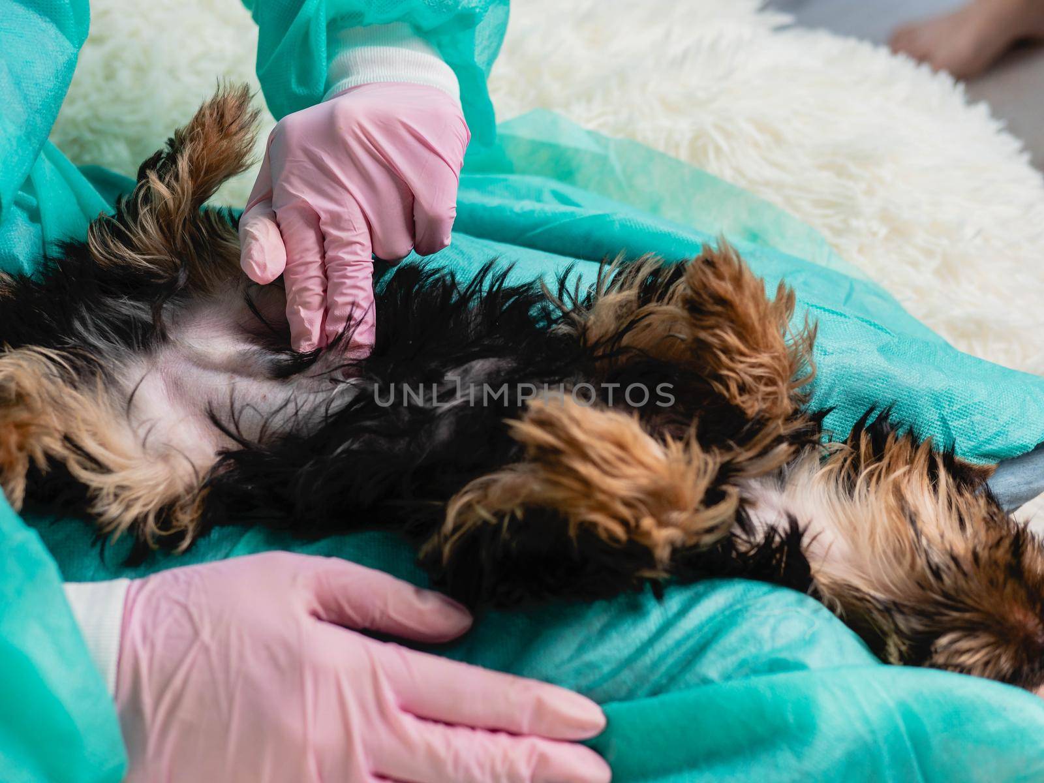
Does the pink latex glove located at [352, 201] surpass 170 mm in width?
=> no
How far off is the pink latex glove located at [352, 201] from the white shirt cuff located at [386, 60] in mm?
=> 109 mm
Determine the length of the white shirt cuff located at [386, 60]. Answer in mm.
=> 68 mm
